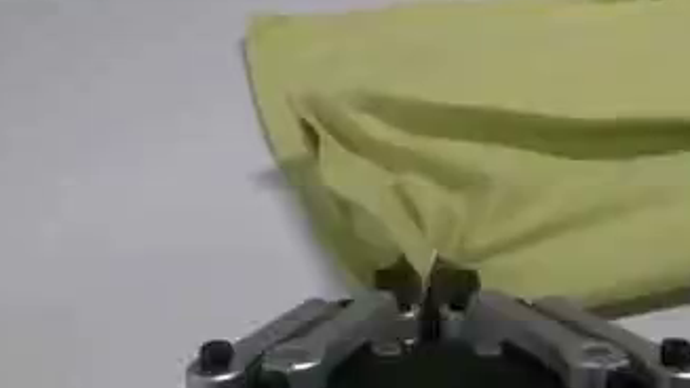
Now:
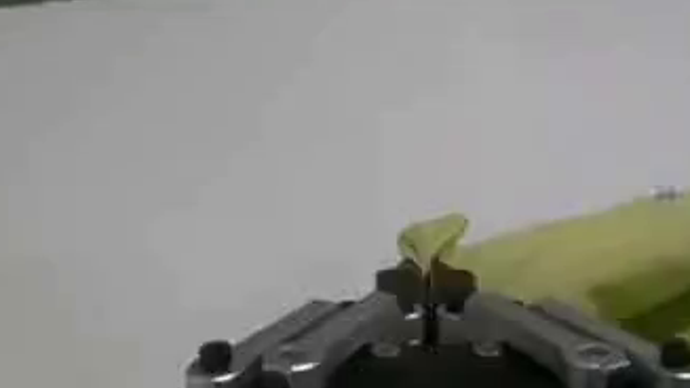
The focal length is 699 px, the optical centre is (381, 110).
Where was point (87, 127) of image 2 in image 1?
[49, 91]
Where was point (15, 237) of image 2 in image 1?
out of view
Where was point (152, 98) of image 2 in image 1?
[118, 65]
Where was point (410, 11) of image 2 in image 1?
out of view
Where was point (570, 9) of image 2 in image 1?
out of view
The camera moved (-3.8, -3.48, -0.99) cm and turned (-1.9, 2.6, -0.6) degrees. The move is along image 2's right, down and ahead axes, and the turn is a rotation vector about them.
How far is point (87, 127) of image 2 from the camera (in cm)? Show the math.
Same point in image 1: (49, 91)
Lens distortion: small
Corrected for the turn = (49, 91) rotated by (1.9, -2.6, 0.6) degrees = (9, 63)
Disparity in x = 9 - 87 = -78 px
Pixels from centre = 9 - 381 = -372 px
Depth = (focal length · move right - pixels from centre · move ahead) / disparity = (699 · (-3.8) - (-372) · (-0.99)) / (-78) = (-2656.2 - 368.28) / (-78) = -3024.48 / (-78) = 38.8 cm
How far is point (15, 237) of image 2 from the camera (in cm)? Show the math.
Same point in image 1: out of view, so can't triangulate
Estimated depth ≈ 30.3 cm
